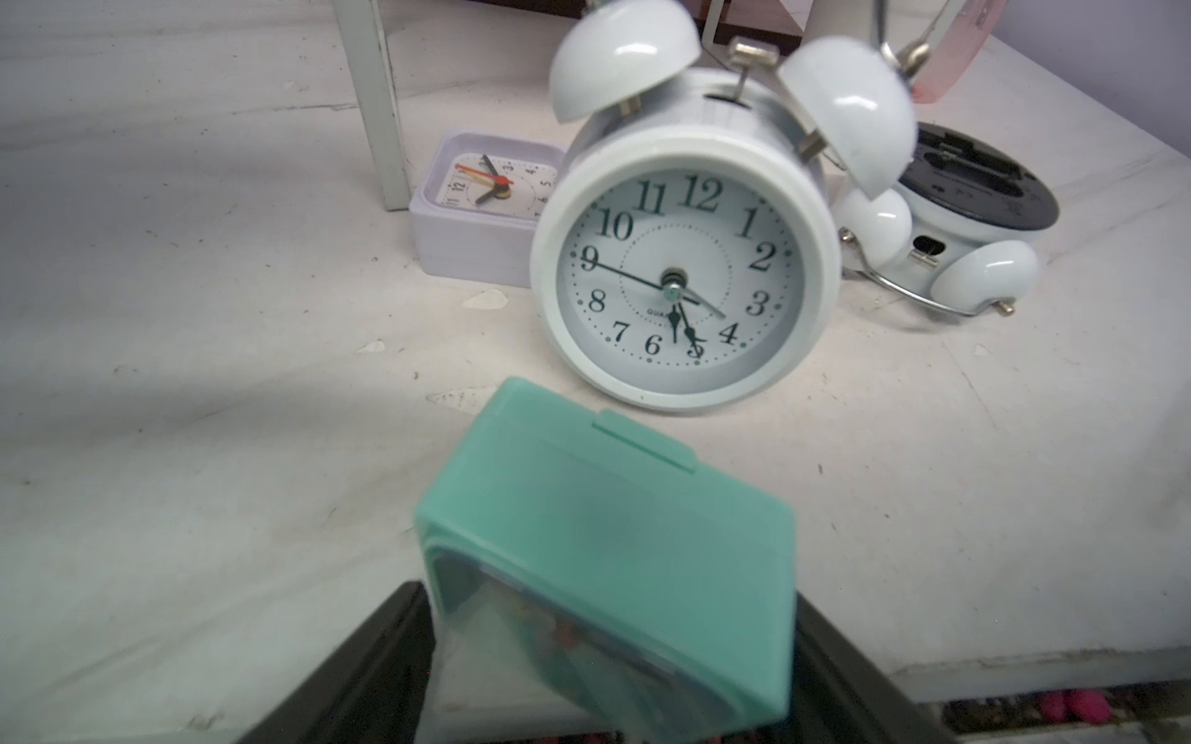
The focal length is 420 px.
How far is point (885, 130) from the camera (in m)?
0.09
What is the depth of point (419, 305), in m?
0.17
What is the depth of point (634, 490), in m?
0.07
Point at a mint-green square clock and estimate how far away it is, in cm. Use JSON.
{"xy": [610, 562], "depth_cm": 6.5}
